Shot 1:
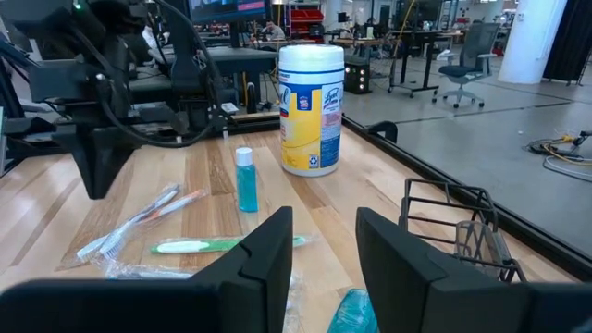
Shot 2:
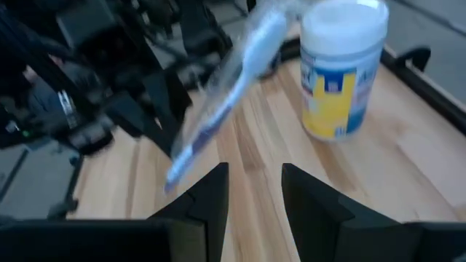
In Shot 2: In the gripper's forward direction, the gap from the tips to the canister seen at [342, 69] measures 223 millimeters.
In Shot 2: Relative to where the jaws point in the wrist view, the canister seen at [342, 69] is 24 millimeters up.
